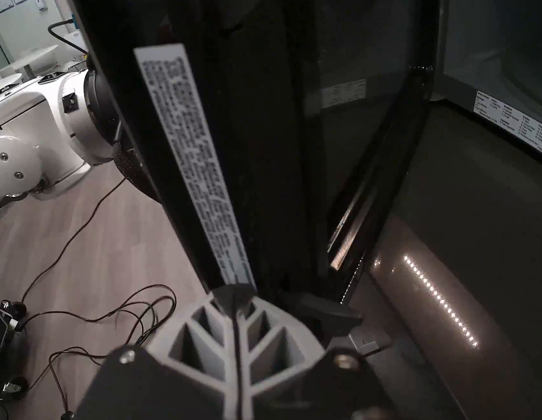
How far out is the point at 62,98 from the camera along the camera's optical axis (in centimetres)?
20.6

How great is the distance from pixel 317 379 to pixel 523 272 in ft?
0.787

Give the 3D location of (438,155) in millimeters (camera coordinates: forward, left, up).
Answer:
(342, -184, 60)

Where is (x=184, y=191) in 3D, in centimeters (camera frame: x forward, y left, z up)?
(10.1, 2.8, 0.6)

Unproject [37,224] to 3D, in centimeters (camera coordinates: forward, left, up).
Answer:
(183.5, 154.5, -9.8)

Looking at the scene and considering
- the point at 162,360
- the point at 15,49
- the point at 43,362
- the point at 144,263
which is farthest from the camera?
the point at 15,49

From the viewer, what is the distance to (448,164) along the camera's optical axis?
32.8cm

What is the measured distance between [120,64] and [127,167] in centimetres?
13.4

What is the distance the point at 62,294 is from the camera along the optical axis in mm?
1368

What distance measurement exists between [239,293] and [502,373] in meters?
0.187

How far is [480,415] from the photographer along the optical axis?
0.163 metres

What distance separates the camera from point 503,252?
9.48 inches

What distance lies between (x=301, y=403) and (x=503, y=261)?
0.810 ft

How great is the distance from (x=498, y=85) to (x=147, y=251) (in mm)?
1505

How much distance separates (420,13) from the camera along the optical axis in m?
0.349

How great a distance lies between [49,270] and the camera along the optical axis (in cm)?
150.5

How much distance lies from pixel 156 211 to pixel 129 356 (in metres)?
1.770

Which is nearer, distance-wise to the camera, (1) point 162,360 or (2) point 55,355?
(1) point 162,360

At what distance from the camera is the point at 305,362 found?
0.078 meters

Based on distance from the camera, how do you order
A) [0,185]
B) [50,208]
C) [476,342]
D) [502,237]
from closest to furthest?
[476,342]
[0,185]
[502,237]
[50,208]

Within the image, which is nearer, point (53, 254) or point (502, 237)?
point (502, 237)

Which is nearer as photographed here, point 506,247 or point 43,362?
point 506,247

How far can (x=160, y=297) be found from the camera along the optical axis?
128.2cm
